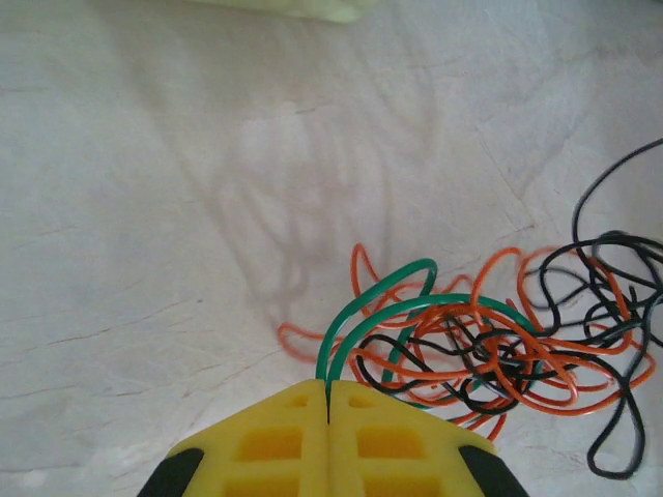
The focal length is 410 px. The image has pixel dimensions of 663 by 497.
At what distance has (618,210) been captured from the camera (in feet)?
0.73

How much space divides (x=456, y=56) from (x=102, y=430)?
0.644ft

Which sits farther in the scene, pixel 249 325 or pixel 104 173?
pixel 249 325

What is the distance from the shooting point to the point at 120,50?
4.91 inches

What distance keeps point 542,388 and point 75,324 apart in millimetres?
215

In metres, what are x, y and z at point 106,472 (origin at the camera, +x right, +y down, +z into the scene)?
(-0.073, 0.074, 0.134)

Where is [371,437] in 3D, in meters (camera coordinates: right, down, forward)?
(0.008, 0.033, 0.072)

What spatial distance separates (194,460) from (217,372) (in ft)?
0.29

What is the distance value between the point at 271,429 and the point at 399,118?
0.432 feet

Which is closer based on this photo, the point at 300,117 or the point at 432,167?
the point at 300,117

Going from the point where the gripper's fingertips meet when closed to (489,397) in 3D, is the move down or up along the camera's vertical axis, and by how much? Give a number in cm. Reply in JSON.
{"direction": "down", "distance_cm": 3.5}

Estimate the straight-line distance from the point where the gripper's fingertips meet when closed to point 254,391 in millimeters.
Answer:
67

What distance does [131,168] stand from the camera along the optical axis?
129 mm

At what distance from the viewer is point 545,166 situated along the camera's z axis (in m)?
0.20

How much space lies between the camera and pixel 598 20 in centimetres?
20.3

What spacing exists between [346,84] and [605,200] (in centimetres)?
16.0

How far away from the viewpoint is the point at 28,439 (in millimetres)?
125

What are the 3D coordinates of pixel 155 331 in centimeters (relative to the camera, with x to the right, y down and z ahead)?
(-5.7, 2.8, 13.6)

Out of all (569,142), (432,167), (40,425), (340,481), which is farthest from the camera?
(569,142)

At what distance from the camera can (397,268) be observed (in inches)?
6.70

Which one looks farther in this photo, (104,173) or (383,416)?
(104,173)

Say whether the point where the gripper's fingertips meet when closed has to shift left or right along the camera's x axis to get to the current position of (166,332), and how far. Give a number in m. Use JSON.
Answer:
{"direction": "left", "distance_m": 0.055}

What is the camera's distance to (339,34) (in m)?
0.15

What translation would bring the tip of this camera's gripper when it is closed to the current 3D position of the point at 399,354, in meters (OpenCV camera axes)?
(0.028, 0.006, 0.068)

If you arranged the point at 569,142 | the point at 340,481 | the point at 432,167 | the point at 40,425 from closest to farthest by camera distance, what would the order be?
the point at 340,481 → the point at 40,425 → the point at 432,167 → the point at 569,142

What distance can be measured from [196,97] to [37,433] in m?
0.12

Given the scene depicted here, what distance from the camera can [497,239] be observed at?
190 mm
